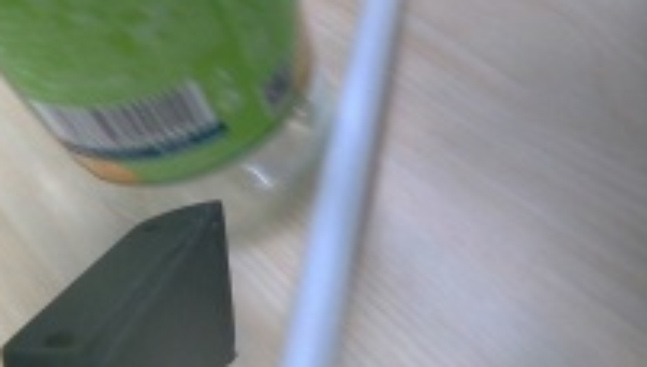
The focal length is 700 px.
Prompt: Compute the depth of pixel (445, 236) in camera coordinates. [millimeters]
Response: roughly 171 mm

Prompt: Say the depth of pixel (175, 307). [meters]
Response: roughly 0.084 m

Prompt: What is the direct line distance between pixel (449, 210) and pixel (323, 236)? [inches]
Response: roughly 1.3 in

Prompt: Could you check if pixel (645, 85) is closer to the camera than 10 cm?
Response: no

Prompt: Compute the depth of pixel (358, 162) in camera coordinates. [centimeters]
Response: roughly 18.8 cm

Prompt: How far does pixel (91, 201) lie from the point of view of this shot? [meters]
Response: roughly 0.200 m

